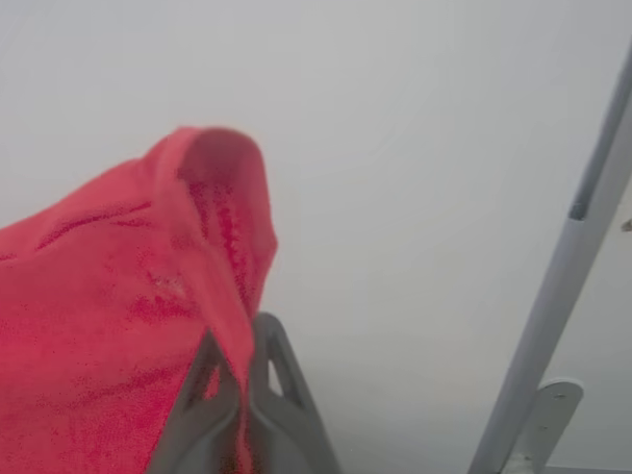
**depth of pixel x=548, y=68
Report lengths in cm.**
33.1

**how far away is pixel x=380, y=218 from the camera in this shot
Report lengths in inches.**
15.0

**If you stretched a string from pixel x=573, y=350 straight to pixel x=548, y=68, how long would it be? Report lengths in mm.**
271

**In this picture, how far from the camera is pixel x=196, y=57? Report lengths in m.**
0.299

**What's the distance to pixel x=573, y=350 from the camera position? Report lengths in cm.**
49.0

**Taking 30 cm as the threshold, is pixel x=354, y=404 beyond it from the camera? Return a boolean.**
true

